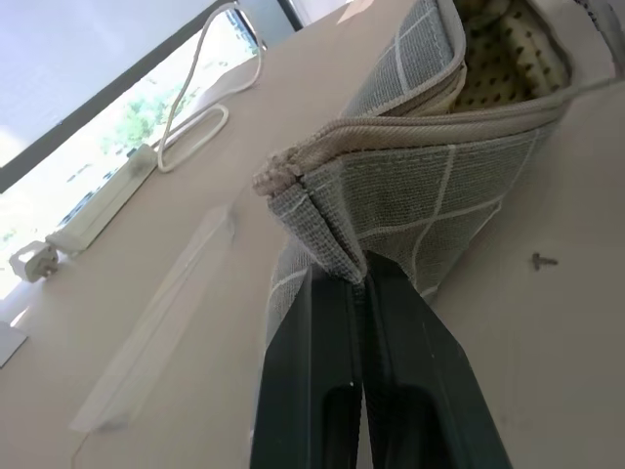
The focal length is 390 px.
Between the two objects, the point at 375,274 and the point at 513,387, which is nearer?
the point at 375,274

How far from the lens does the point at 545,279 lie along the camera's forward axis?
120 millimetres

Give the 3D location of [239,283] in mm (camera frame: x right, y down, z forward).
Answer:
(-40, 26, 213)

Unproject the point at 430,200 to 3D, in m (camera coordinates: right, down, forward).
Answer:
(0.030, -0.009, 0.099)

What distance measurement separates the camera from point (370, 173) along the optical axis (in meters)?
0.08

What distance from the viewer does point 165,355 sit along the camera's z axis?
0.20 metres

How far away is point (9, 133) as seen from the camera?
646 mm

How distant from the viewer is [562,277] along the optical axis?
0.12 meters

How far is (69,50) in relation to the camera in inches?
28.63

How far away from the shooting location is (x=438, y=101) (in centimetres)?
10.1

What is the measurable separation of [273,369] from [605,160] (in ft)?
0.47

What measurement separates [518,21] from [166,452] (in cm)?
21.8

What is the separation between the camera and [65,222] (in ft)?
1.45

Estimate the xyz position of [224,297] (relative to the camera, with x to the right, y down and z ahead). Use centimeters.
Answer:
(-4.9, 3.4, 21.2)

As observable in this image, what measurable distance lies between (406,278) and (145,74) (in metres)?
0.94

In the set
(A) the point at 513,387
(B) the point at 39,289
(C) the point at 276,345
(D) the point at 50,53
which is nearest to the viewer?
(C) the point at 276,345

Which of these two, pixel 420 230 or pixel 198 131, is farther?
pixel 198 131

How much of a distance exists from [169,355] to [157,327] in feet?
0.10

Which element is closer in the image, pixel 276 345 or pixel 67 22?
pixel 276 345

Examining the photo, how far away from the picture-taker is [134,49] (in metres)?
0.83

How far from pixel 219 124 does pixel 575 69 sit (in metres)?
0.42

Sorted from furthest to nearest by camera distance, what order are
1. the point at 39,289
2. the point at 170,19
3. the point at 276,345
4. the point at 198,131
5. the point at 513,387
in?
the point at 170,19 > the point at 198,131 > the point at 39,289 > the point at 513,387 > the point at 276,345

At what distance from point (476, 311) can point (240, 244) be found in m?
0.15
